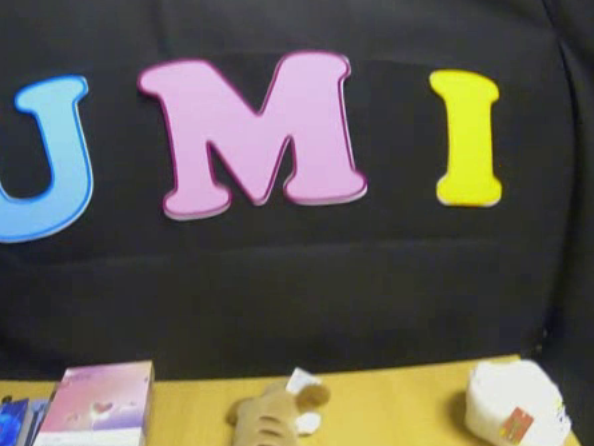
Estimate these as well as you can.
Q: Need to know if the spot at pixel (24, 443) is further from the camera than the spot at pixel (334, 168). Yes or no?
A: no
Q: How far into the scene is the tan plush toy at (267, 439), counting from the camera?
A: 51.3 centimetres
Q: Between the spot at pixel (365, 314) and the spot at pixel (134, 43), which is further from where the shot was taken?
A: the spot at pixel (365, 314)
Q: Tell me the distance between the tan plush toy at (267, 439) and the spot at pixel (215, 226).
A: 40.7 centimetres
